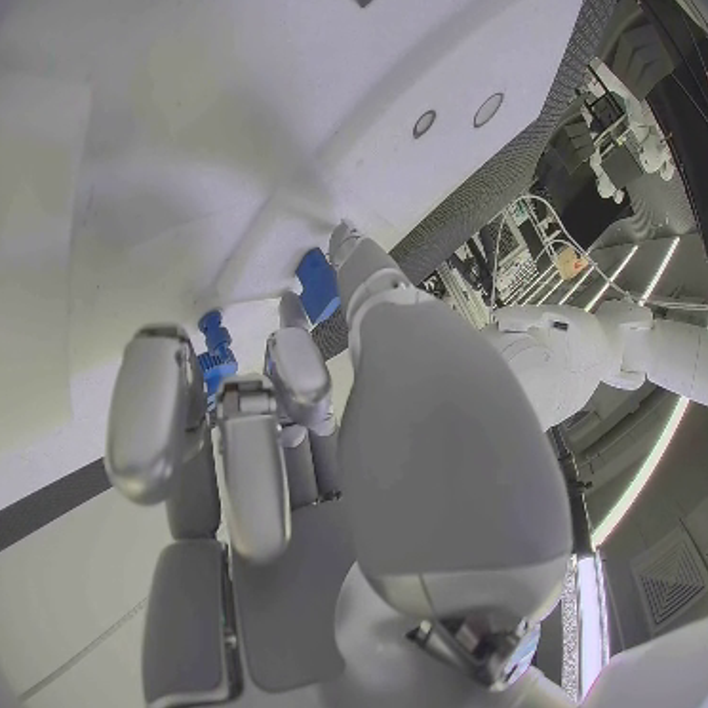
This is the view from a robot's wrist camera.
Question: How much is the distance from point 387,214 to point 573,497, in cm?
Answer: 75.0 cm

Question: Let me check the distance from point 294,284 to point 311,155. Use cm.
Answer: 8.2 cm

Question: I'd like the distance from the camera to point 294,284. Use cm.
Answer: 15.8 cm

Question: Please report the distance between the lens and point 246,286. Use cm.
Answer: 12.7 cm

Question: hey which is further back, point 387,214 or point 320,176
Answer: point 387,214

